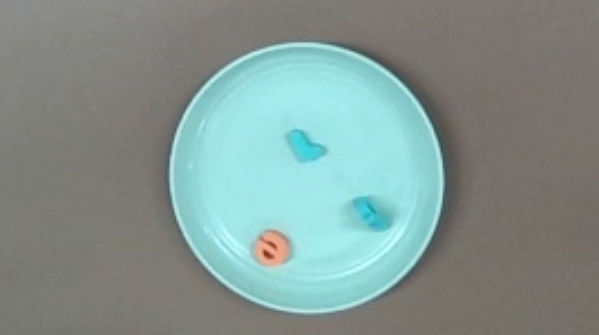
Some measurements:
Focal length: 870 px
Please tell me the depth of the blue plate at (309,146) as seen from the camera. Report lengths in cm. 64 centimeters.
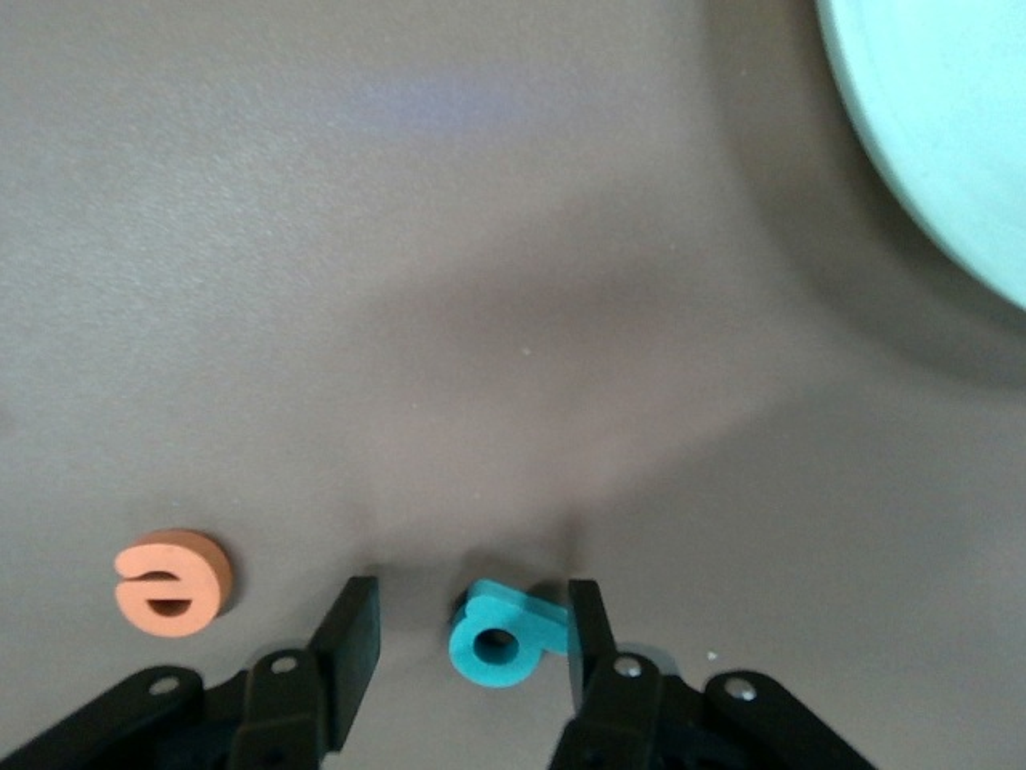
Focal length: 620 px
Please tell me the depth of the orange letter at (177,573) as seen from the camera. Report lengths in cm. 15 centimeters.
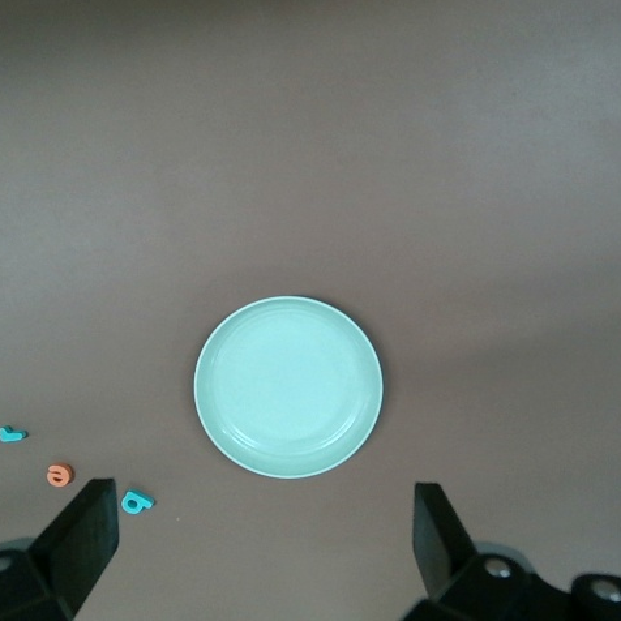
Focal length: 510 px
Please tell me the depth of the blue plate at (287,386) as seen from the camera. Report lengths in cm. 55 centimeters.
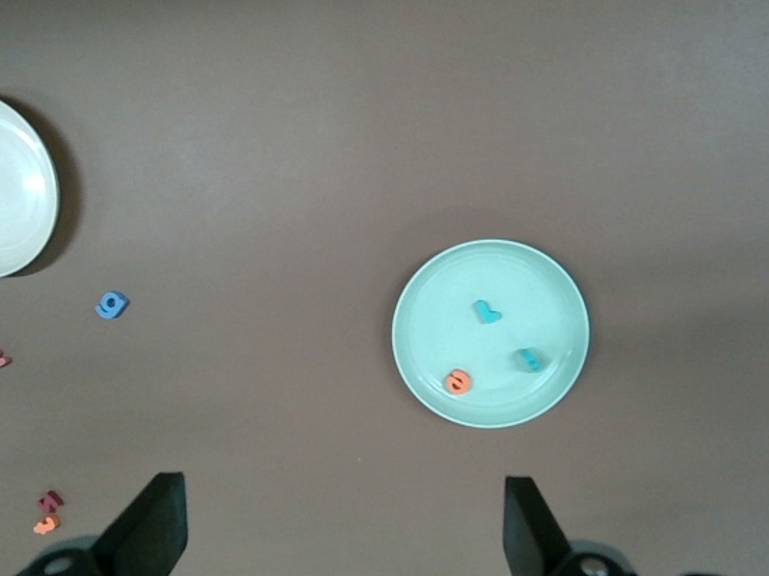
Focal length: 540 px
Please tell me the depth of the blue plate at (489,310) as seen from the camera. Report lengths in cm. 57 centimeters.
